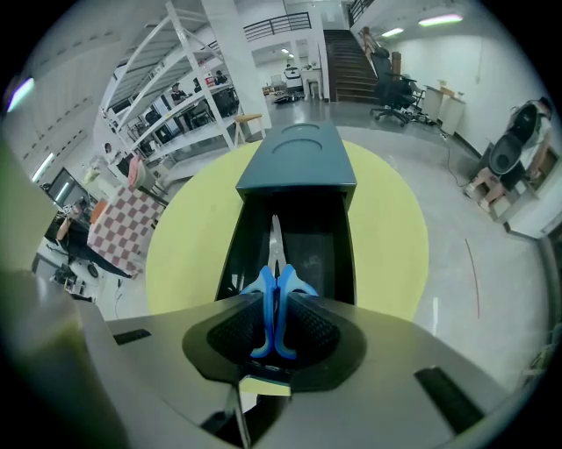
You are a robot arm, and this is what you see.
<question>The point at [385, 197] nearer to the lens than the point at [220, 210]? (yes/no)</question>
<answer>Yes.</answer>
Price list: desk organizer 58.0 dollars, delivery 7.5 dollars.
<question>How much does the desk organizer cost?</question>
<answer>58.0 dollars</answer>
<question>Say which is more distant from the camera: the point at [374, 139] or the point at [208, 181].</question>
<answer>point at [374, 139]</answer>
<question>Give me the range from the camera to the point at [389, 186]. Report lengths in centimeters. No need to be exact.</question>
<answer>20</answer>
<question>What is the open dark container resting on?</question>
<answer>It is resting on a round, pale yellow tabletop.</answer>
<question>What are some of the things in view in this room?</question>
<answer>Scissors, a box, a round table, chairs, stairs, people</answer>
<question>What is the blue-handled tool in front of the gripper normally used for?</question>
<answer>Cutting things like paper</answer>
<question>distance camera the box located at [299, 162]
Report lengths in centimeters. No need to be exact.</question>
<answer>16</answer>
